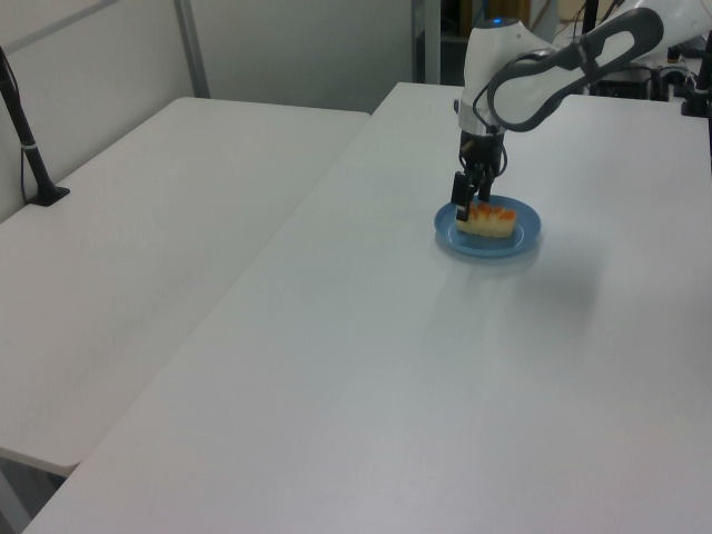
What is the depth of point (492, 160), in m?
1.181
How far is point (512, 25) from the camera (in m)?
1.054
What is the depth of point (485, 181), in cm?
128.6
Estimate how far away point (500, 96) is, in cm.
100.1
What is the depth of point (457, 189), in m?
1.189
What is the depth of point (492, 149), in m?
1.168
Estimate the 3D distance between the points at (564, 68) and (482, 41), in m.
0.168
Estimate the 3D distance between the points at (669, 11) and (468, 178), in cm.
40.0
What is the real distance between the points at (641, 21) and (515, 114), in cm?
20.2
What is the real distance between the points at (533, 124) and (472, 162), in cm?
18.9
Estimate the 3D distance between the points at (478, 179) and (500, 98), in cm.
22.6
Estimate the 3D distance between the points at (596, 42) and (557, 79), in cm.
6.9
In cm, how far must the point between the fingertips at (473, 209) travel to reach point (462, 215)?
5.9
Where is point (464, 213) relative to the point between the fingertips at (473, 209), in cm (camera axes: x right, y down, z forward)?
-2.5, 1.1, -5.5
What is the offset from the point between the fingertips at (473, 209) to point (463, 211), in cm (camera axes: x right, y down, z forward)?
-2.7, 0.9, -5.4
